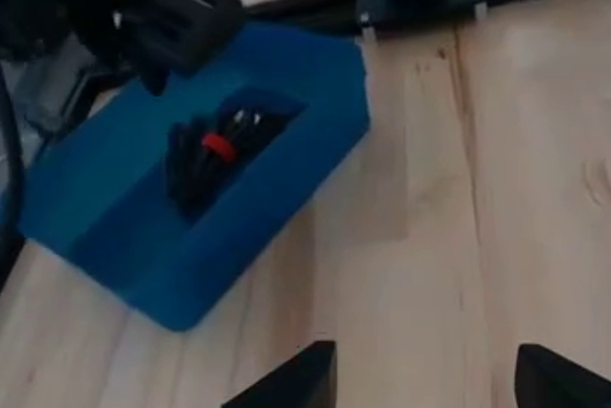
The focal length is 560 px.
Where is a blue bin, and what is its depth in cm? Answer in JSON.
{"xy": [169, 260], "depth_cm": 34.4}
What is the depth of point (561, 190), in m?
0.384
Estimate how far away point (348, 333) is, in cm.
35.7
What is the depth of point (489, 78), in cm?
47.3
